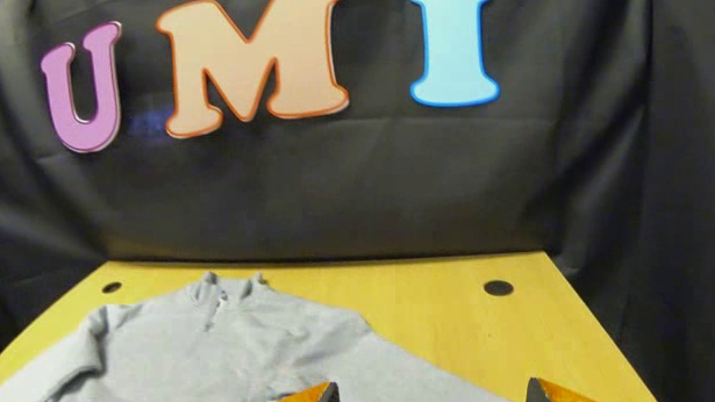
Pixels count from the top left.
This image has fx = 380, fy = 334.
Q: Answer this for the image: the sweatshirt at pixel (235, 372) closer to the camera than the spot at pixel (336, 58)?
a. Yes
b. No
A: a
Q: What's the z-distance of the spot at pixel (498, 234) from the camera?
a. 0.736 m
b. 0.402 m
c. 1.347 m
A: a
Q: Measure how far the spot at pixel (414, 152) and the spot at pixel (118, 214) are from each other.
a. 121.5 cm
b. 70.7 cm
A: b
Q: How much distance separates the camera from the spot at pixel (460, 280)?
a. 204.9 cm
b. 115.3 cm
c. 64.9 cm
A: c
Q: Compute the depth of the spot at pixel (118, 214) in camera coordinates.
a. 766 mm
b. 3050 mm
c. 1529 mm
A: a
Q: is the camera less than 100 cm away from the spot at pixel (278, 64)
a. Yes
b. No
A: a
